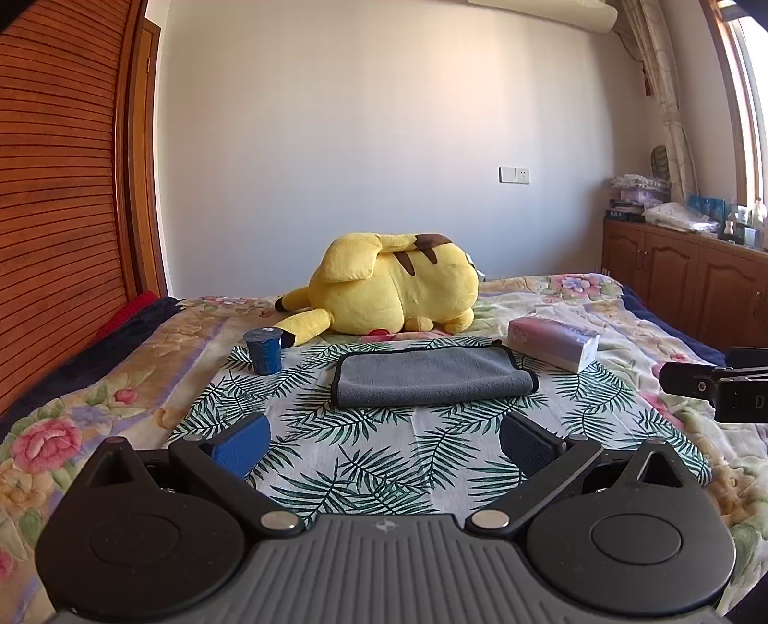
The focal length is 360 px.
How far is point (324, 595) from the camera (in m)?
0.042
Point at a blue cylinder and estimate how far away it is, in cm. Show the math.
Pixel: (262, 341)
Opposite edges: (248, 351), (281, 351)
Size in the image = 281 − 248 = 33 px
Actual size ≈ 5.3 cm
Depth = focal length × actual size / size in the image = 360 × 5.3 / 33 = 57.8 cm
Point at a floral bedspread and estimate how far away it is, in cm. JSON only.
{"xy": [145, 397], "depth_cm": 48.2}
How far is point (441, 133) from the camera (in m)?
1.541
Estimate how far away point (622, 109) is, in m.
1.446
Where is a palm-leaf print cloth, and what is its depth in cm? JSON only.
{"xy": [436, 458], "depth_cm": 36.7}
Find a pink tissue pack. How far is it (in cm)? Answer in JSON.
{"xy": [569, 347], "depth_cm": 52.8}
